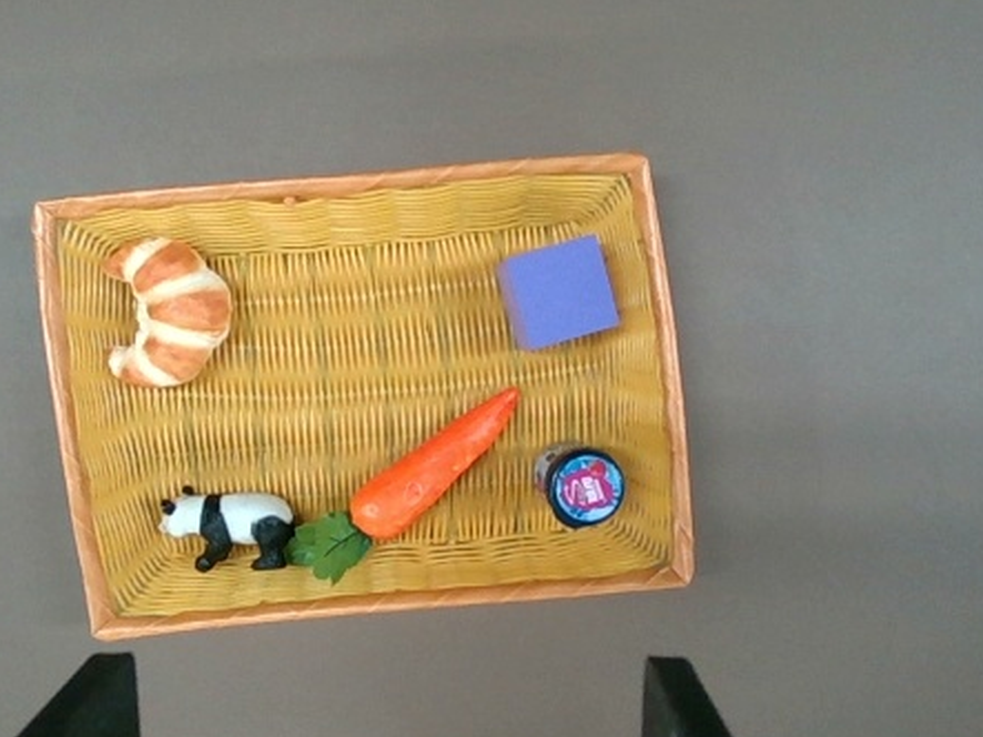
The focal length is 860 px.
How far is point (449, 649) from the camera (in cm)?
61.7
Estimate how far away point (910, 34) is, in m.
0.618
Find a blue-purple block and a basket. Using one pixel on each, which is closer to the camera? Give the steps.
Blue-purple block: pixel (558, 294), depth ≈ 55.1 cm
Basket: pixel (371, 334), depth ≈ 60.9 cm
Compare the depths: 55.1 < 60.9
Answer: blue-purple block
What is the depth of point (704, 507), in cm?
62.3
